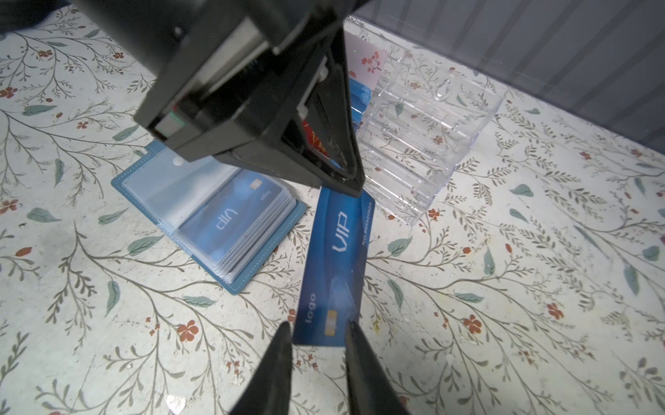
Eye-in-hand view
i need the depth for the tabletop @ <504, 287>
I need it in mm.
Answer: 235 mm
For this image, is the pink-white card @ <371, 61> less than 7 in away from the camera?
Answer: Nope
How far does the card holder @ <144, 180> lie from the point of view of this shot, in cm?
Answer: 21.5 cm
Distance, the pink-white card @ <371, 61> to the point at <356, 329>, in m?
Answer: 0.238 m
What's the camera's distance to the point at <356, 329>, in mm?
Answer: 92 mm
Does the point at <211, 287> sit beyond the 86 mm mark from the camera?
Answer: Yep
